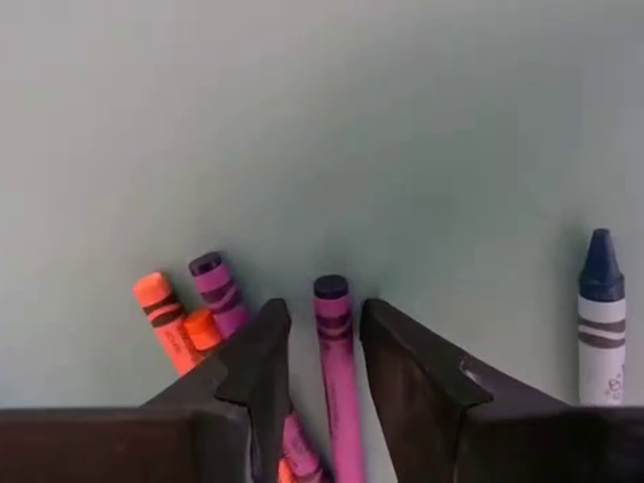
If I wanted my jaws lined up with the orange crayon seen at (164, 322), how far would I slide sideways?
Around 1.5 inches to the left.
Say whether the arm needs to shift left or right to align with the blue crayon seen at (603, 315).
Right.
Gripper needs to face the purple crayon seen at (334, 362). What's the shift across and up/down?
0.0 inches to the right and 0.1 inches down.
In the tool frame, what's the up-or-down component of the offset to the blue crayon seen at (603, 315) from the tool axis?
Jog 0.5 inches up.
